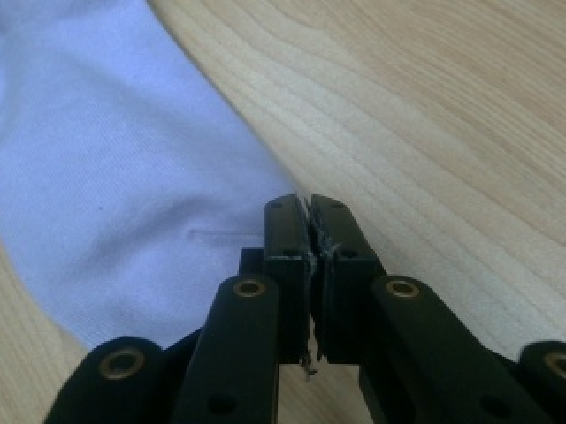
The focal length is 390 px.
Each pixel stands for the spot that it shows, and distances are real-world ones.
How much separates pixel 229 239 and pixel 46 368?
0.072m

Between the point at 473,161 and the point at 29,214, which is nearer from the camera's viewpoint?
the point at 29,214

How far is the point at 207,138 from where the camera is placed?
112 mm

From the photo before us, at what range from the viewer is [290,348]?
76mm

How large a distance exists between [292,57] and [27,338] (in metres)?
0.131

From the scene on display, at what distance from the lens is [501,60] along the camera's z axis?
0.457 ft

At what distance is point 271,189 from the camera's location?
109mm

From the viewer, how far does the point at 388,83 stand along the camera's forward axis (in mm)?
138

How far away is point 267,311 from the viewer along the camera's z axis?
65mm

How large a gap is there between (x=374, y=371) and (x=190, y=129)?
8.0 centimetres

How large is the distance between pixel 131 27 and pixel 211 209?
8.4cm

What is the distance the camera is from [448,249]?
122 mm

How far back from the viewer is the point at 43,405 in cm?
11.2

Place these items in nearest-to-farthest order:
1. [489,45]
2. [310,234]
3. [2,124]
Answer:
[310,234], [2,124], [489,45]

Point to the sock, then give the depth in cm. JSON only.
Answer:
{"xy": [110, 193], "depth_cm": 9.7}

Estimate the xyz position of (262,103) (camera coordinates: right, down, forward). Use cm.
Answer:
(-0.7, -3.9, 13.7)

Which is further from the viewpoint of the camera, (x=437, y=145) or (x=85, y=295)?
(x=437, y=145)

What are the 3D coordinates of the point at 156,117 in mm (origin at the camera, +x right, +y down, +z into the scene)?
(-37, -28, 111)
